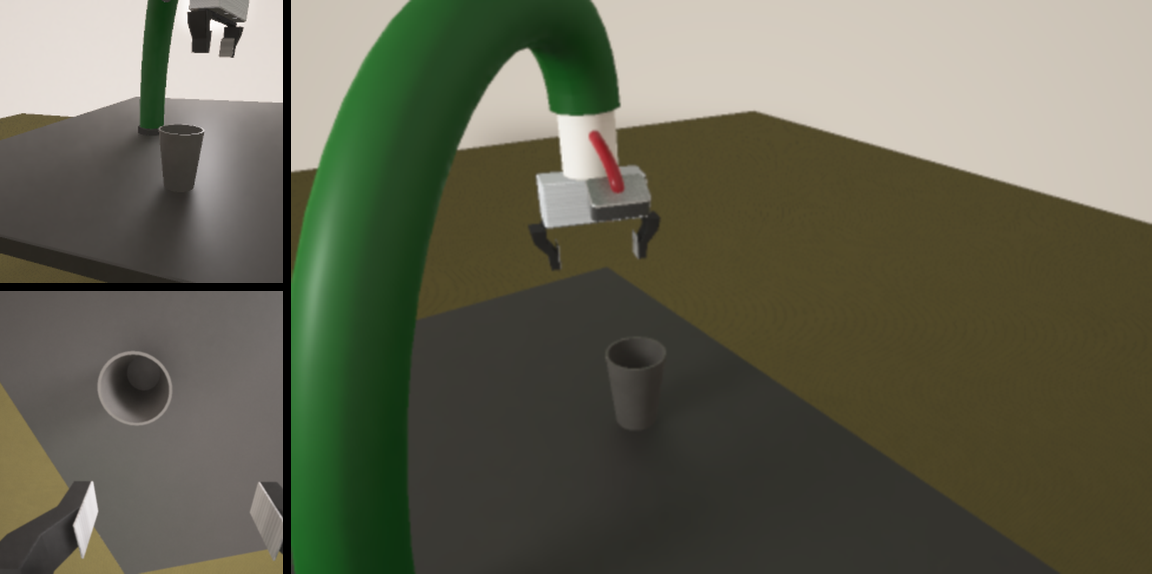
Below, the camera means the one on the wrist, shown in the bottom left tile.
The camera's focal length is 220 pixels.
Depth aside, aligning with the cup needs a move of 43 millimetres to the left and 2 millimetres up.
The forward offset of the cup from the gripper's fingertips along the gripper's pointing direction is 219 millimetres.
